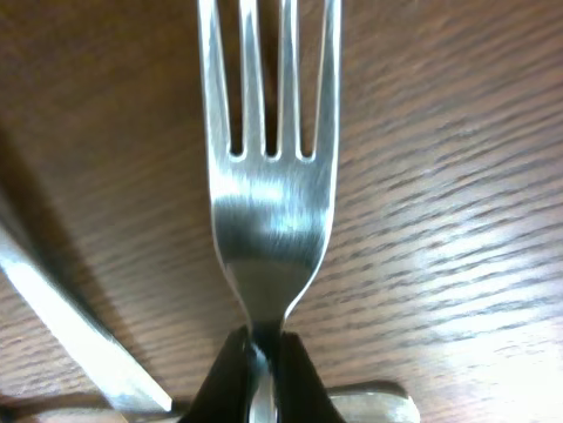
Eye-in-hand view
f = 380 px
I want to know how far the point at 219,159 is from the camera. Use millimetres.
Judging by eye, the point at 219,159 is 83mm from the camera.
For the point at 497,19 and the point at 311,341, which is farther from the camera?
Between the point at 497,19 and the point at 311,341, the one lying at greater depth is the point at 311,341.
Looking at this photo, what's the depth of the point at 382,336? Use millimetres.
The range from the camera to the point at 382,336 is 105mm.
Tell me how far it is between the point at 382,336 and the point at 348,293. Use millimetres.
The real-world distance between the point at 382,336 and the point at 348,293 is approximately 18mm.
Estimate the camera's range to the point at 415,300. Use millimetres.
In camera coordinates, the point at 415,300 has a depth of 100mm.
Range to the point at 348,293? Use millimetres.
In camera coordinates, the point at 348,293 has a depth of 100mm.
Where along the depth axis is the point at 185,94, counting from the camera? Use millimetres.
The range from the camera to the point at 185,94 is 79mm.
